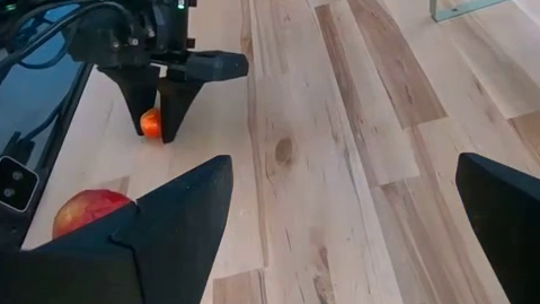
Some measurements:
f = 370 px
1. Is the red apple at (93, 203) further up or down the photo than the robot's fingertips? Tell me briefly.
The red apple at (93, 203) is further down in the photo.
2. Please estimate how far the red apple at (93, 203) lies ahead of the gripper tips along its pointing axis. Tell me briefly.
Something like 135 mm.
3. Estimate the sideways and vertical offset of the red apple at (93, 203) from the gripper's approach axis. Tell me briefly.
It's 182 mm to the left and 111 mm down.
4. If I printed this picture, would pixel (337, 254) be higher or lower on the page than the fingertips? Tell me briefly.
In the picture, pixel (337, 254) appears lower than the fingertips.
